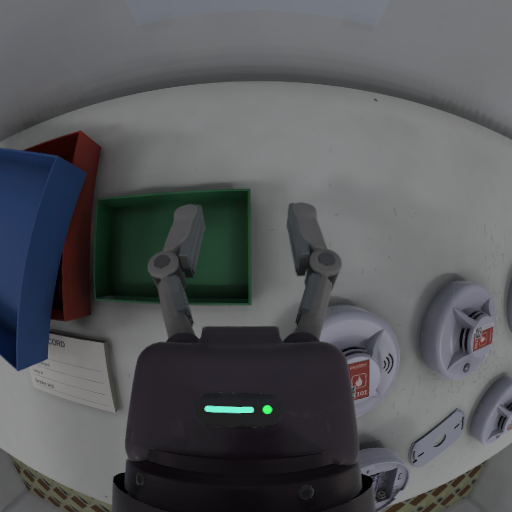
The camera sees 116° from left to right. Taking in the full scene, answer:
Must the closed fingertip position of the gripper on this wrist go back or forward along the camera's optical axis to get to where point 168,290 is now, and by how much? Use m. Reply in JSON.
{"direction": "back", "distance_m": 0.034}

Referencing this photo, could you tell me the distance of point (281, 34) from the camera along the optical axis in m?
0.165

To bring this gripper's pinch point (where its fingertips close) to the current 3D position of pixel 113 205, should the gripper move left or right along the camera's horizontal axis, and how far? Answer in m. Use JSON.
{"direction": "left", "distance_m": 0.123}

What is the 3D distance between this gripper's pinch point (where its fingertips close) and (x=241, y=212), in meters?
0.089

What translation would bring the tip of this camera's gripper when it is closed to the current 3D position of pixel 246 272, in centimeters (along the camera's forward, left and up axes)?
(8.3, 0.2, -2.7)

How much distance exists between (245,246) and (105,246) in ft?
0.405

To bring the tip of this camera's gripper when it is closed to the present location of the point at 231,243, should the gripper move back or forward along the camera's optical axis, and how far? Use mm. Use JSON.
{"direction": "forward", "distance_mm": 84}

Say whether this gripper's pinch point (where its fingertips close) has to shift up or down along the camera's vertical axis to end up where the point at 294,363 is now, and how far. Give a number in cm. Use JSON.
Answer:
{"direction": "down", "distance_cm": 3.9}

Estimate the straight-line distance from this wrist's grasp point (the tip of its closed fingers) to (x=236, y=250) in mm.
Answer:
85

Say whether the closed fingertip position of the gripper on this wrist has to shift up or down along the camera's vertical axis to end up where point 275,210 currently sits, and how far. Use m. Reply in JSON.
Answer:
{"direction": "up", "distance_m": 0.024}

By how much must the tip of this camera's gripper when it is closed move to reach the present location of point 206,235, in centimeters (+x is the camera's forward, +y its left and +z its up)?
(8.5, 3.5, 0.3)

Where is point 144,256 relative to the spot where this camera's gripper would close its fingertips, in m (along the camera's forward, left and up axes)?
(0.083, 0.091, -0.014)

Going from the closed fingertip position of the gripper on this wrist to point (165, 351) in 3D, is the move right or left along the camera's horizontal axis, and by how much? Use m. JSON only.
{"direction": "left", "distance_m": 0.018}

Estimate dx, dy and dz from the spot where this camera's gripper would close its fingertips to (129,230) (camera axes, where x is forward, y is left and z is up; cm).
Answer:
(8.4, 10.7, 0.9)

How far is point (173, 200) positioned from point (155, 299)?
82mm

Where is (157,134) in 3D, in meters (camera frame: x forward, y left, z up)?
(0.212, 0.095, 0.117)

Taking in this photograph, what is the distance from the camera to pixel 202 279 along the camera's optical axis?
0.202 meters

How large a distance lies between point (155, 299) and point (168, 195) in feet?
0.270

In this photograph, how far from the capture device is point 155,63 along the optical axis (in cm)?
19.2

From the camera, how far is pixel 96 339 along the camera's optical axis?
20.1 centimetres
